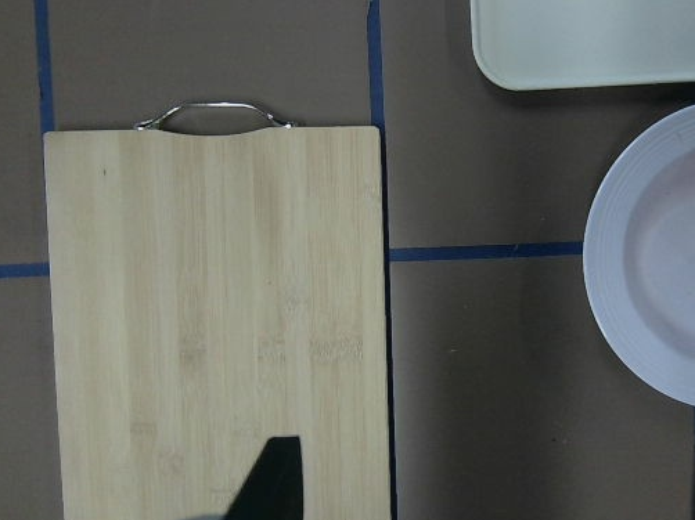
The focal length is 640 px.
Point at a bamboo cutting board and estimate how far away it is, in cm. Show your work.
Position in the image: (218, 304)
Endpoints: (56, 358), (385, 347)
Size in pixels = sqrt((385 - 56)^2 + (358 - 347)^2) = 329 px
Actual size: about 25.0 cm
Depth = focal length * actual size / size in pixels = 640 * 25.0 / 329 = 48.6 cm
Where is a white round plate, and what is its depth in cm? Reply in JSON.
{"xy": [680, 311], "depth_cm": 48.6}
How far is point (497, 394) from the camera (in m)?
0.49
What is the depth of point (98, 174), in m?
0.48
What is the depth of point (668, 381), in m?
0.47
